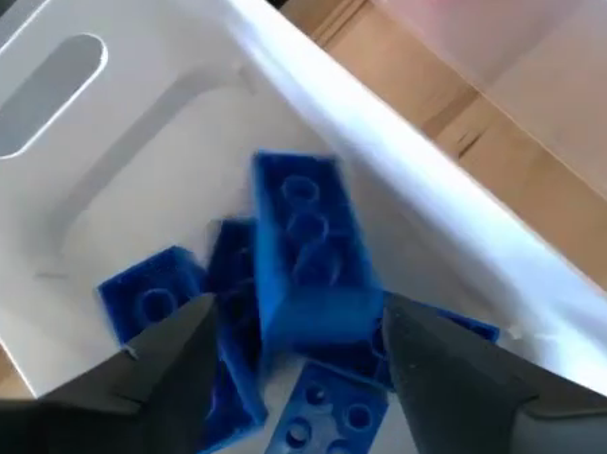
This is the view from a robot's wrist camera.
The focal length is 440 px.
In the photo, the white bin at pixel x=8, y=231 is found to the left of the gripper.
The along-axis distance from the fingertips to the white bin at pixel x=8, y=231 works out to seven centimetres.
